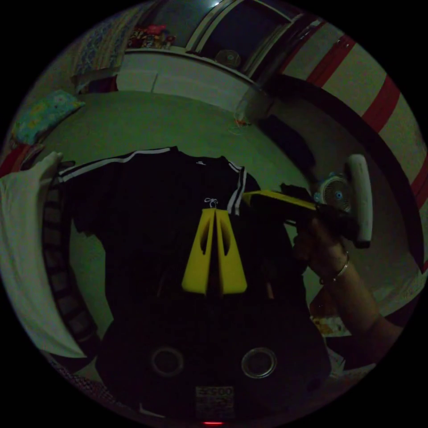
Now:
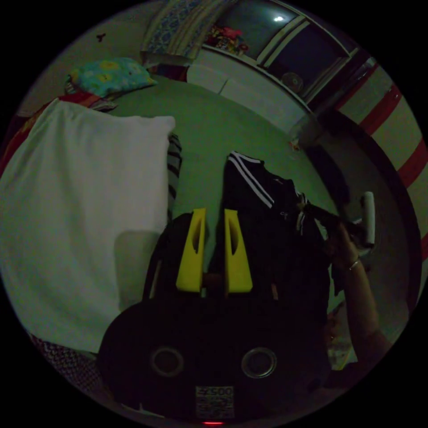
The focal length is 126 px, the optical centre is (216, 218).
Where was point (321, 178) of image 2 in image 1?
[279, 147]
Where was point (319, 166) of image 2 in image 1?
[274, 136]
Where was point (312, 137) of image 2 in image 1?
[263, 110]
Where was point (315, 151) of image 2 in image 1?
[268, 122]
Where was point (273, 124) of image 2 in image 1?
[216, 106]
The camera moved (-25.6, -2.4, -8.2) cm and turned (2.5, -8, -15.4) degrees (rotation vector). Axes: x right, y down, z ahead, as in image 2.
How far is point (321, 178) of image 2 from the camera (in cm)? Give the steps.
Same point in image 1: (279, 147)
Lens distortion: too large to triangulate
Depth by eye ≈ 127.8 cm
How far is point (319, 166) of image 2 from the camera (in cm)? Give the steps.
Same point in image 1: (274, 136)
Lens distortion: too large to triangulate
Depth by eye ≈ 132.4 cm
